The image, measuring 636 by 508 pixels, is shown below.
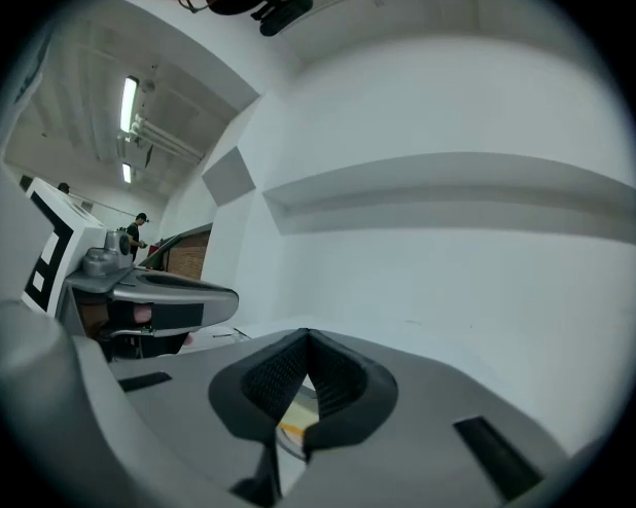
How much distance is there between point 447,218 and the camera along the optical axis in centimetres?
40.0

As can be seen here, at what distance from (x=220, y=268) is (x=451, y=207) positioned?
919 mm

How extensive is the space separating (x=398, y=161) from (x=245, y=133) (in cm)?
63.6

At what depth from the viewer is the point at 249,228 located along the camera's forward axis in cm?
60.2

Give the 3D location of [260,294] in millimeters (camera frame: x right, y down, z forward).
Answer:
(-250, 180, 649)

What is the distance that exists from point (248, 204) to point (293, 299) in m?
0.455

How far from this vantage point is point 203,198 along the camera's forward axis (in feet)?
4.090

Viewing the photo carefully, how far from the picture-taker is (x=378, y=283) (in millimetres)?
476

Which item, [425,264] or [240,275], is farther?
[240,275]

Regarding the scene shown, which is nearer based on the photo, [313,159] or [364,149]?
[364,149]

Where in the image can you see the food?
(292,422)

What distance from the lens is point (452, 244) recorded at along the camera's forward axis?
0.382 meters

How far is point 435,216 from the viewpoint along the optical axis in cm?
42.0

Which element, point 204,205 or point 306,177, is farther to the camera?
point 204,205

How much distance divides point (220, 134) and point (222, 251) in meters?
2.406

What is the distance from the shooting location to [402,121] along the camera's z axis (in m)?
0.364

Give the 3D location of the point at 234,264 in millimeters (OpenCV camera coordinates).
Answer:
(-335, 44, 577)

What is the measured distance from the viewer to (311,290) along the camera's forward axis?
1.944 feet
